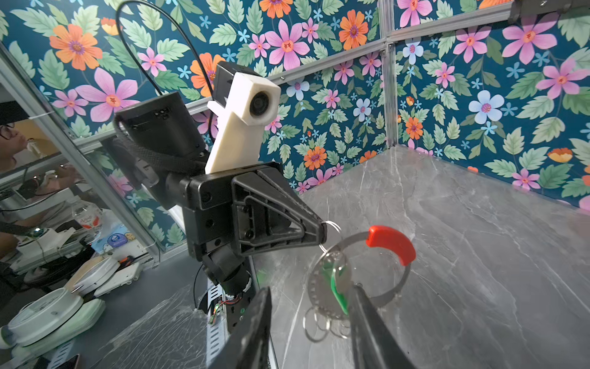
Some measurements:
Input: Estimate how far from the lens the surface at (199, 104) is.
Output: about 60.4 centimetres
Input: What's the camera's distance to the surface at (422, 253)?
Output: about 47.8 centimetres
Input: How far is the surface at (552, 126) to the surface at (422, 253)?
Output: about 40.7 centimetres
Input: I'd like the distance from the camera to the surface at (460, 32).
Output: about 57.2 centimetres
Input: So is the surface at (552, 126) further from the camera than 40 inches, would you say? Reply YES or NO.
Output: NO
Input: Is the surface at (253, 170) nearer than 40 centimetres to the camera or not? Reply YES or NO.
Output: YES
